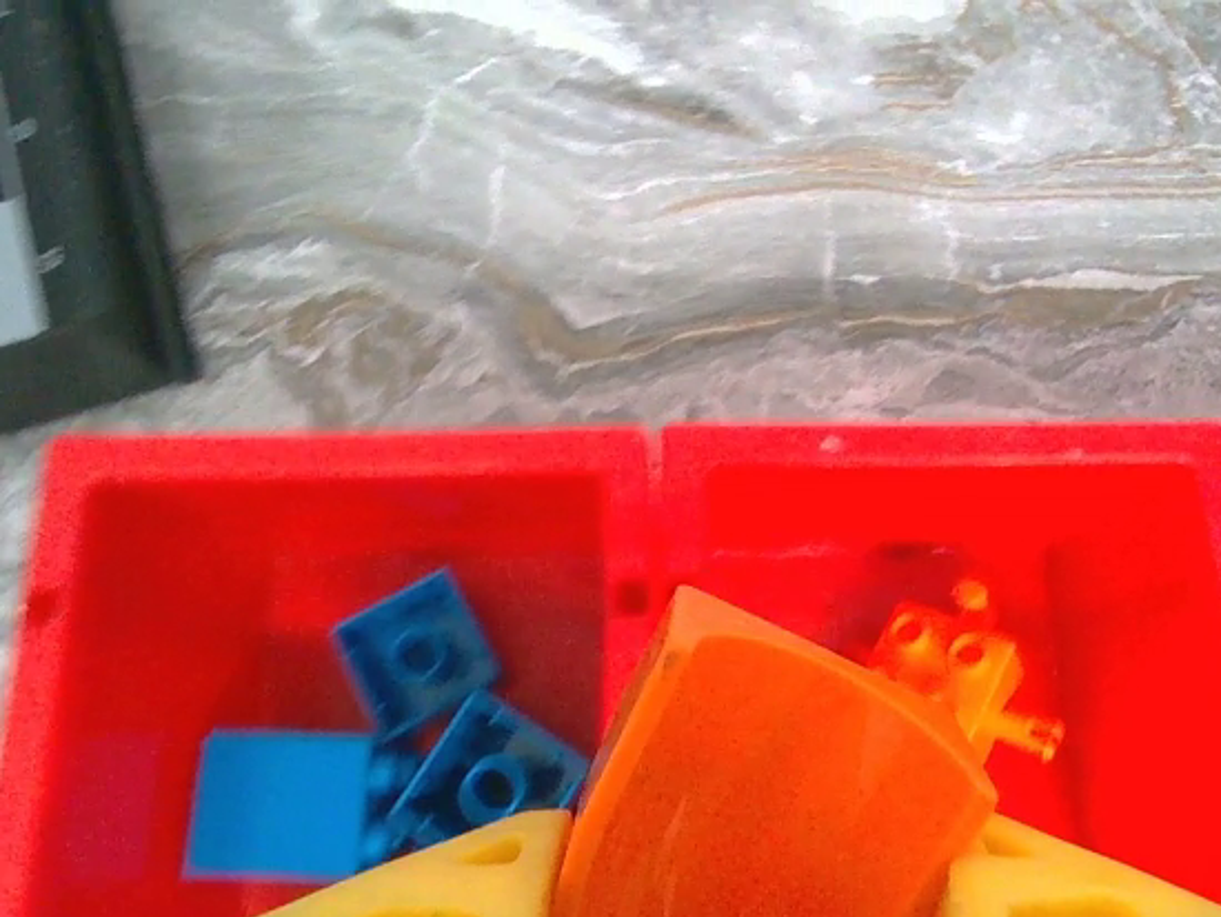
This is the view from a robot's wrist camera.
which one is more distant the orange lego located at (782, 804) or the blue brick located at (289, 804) blue brick
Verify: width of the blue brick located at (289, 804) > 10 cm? no
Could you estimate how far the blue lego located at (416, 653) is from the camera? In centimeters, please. 21.9
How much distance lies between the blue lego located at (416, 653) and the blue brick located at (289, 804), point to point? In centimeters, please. 4.4
